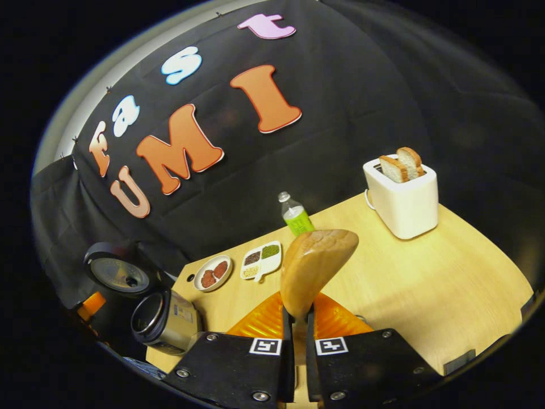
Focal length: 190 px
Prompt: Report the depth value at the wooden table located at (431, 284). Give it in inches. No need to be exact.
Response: 8 inches.

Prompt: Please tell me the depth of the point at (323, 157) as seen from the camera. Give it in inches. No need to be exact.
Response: Somewhere near 24 inches.

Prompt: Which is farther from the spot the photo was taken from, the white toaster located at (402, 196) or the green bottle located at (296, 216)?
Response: The green bottle is more distant.

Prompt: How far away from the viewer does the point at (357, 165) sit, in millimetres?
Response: I'd estimate 613 millimetres.

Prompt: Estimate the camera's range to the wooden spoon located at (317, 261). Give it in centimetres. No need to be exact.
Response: Looks like 8 centimetres.

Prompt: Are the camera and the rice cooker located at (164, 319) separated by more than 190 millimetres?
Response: yes

